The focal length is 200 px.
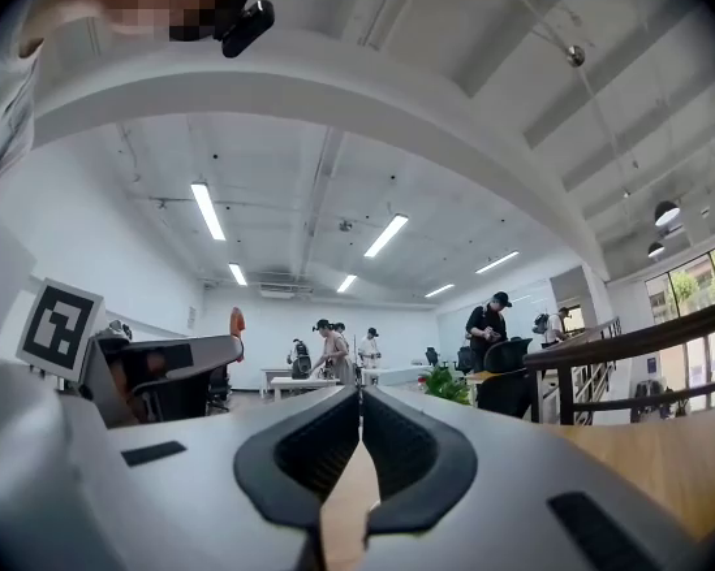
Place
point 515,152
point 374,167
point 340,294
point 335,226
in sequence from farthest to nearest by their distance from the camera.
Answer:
point 340,294 > point 335,226 > point 374,167 > point 515,152

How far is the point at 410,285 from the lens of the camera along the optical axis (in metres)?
7.112

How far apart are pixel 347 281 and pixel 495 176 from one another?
13.923 ft

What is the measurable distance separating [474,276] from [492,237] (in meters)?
2.001

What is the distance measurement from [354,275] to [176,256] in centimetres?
442.2

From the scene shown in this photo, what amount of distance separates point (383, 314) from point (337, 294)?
1.718m

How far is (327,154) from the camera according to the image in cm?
237.5

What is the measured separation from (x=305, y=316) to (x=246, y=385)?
2.738 m

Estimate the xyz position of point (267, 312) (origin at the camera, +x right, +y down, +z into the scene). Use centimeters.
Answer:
(-277.5, 83.6, 572.8)

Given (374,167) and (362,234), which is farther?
(362,234)

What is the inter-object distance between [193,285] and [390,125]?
239.39 inches

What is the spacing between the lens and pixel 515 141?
173.0 centimetres

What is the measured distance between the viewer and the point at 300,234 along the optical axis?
13.232 ft

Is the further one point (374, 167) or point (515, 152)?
point (374, 167)

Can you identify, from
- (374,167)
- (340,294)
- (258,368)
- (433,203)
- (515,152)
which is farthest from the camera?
(340,294)

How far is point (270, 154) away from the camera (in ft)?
7.364

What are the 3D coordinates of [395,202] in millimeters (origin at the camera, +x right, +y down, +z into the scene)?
(710, -1578, 3526)

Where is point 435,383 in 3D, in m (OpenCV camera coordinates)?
(0.335, 0.418, 0.756)

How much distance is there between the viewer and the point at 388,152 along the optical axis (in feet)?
8.338

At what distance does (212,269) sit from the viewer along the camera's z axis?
4950 millimetres

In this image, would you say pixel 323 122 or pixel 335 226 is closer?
pixel 323 122

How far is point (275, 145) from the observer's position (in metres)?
2.139

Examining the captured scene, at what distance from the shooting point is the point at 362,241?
4679 mm
